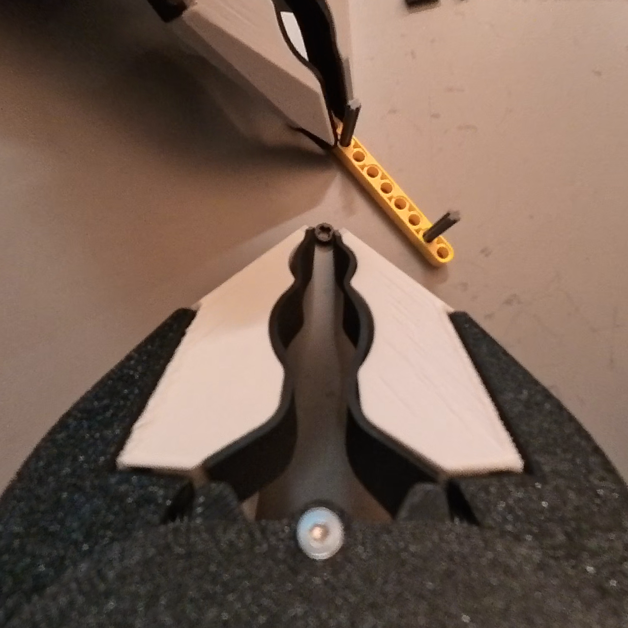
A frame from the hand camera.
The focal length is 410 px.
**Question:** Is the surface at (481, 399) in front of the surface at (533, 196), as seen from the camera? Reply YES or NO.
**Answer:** YES

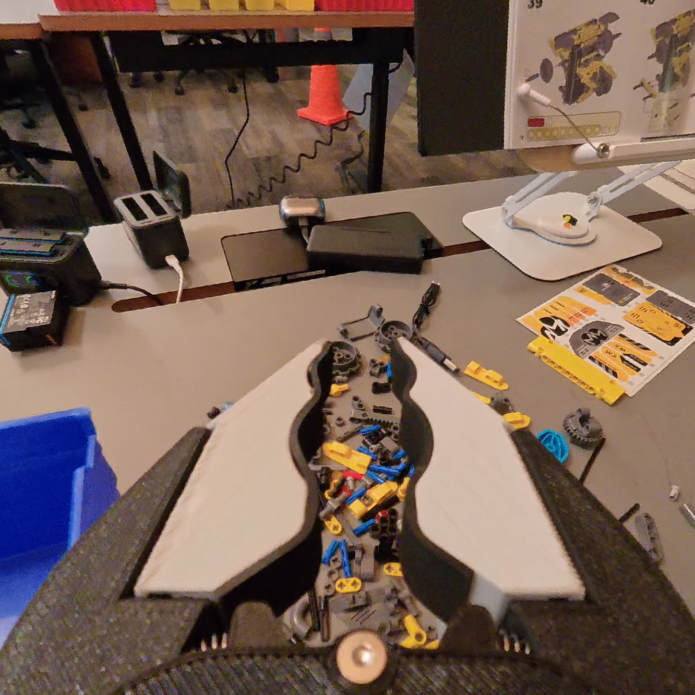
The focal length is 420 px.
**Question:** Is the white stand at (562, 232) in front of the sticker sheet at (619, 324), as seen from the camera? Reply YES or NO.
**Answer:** NO

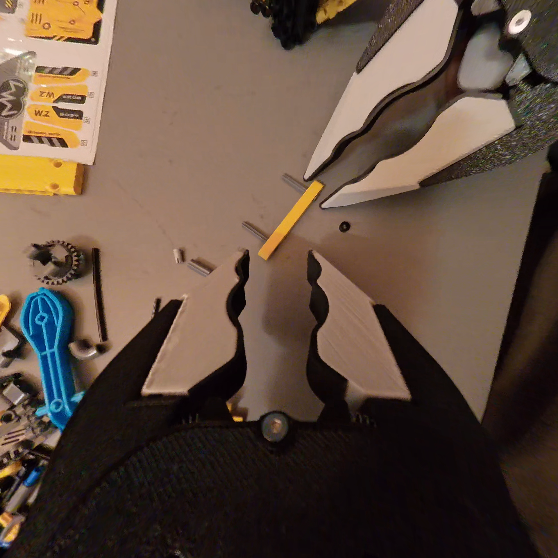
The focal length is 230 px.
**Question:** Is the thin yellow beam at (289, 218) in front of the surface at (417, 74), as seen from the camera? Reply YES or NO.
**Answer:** NO

